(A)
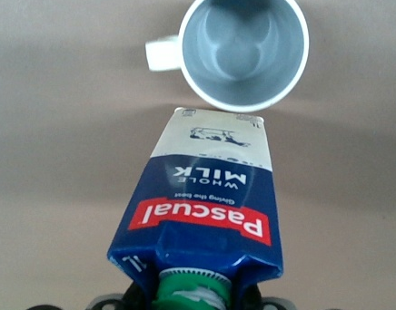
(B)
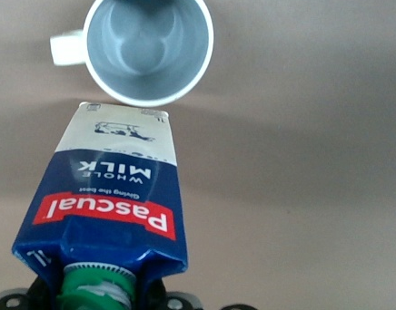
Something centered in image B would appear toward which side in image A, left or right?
right
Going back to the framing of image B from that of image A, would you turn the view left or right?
right
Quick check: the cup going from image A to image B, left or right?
left
